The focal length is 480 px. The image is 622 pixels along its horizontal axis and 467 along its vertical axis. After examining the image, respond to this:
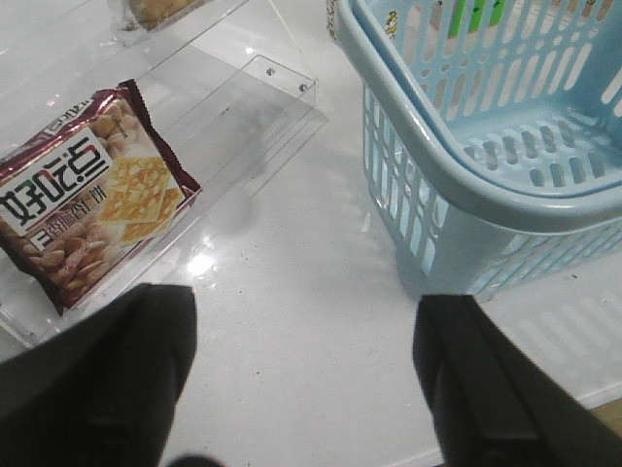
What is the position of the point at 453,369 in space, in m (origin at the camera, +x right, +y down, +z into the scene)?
(0.025, 0.027, 0.083)

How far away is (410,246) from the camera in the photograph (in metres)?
0.384

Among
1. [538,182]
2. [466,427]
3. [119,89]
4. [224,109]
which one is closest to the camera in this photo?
[466,427]

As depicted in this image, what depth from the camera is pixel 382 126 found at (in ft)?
1.146

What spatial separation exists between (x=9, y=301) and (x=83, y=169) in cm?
13.8

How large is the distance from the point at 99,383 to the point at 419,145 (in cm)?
19.7

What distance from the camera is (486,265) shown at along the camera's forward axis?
1.018ft

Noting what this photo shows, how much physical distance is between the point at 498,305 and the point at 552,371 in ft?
0.196

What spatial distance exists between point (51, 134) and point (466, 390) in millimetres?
334

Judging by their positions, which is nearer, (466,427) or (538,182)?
(466,427)

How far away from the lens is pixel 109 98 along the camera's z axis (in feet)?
1.130

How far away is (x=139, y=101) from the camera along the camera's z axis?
1.195 ft

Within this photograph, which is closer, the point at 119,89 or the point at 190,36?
the point at 119,89

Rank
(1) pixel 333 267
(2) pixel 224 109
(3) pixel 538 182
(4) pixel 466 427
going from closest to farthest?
(4) pixel 466 427 → (1) pixel 333 267 → (3) pixel 538 182 → (2) pixel 224 109

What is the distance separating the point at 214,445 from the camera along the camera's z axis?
1.073ft

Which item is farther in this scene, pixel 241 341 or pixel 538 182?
pixel 538 182

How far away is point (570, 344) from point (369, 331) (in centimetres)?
15.4

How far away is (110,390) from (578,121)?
532 mm

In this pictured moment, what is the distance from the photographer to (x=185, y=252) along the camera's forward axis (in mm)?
413

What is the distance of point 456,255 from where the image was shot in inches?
12.29

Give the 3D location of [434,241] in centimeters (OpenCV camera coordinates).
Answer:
(8.4, 2.0, 32.7)

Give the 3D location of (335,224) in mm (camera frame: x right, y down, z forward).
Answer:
(22, 11, 432)

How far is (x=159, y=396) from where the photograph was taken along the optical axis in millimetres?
86
